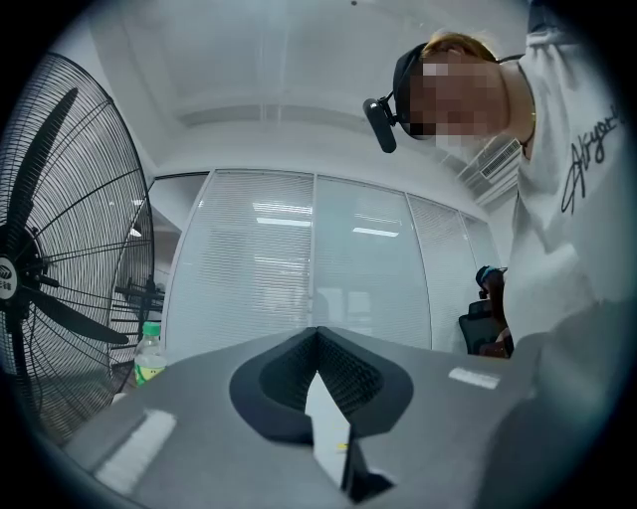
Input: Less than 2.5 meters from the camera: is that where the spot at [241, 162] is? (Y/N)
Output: Y
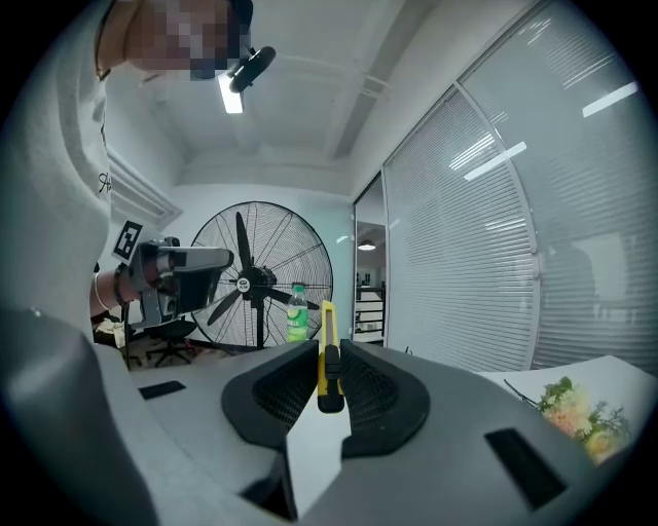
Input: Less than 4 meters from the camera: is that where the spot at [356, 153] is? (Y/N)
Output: Y
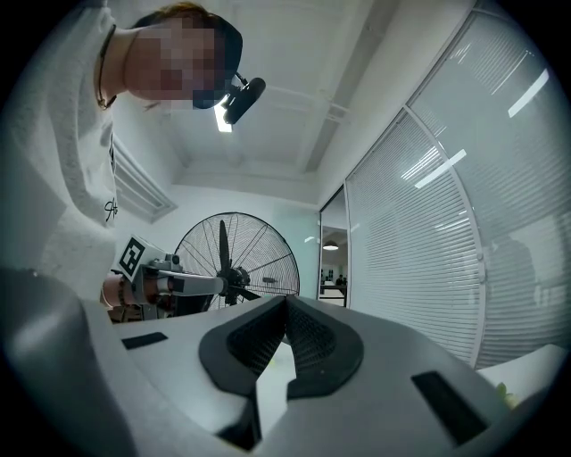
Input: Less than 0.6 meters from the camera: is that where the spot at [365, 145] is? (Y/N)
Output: N
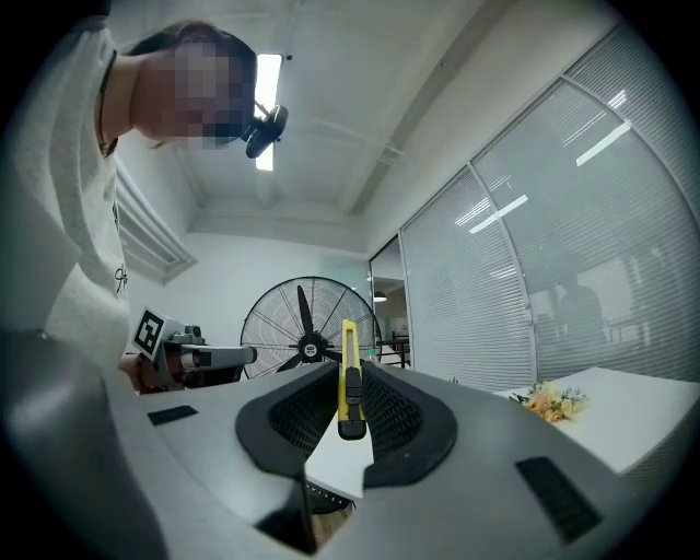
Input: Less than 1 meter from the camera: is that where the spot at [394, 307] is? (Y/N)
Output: N
